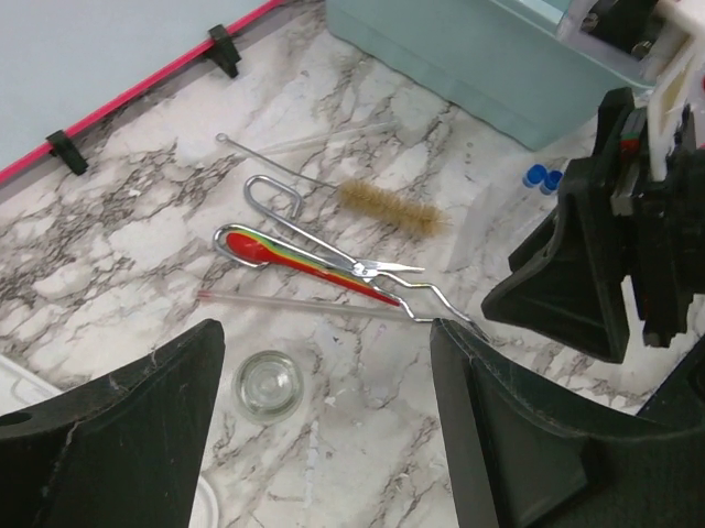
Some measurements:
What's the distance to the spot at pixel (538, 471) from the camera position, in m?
0.068 meters
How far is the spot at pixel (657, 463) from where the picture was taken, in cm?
4.7 centimeters
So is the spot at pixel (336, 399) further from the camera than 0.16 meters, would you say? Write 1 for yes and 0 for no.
1
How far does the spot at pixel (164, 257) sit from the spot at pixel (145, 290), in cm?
2.8 centimeters
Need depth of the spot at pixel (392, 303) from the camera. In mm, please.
385 millimeters
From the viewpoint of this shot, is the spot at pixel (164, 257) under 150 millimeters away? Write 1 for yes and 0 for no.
0
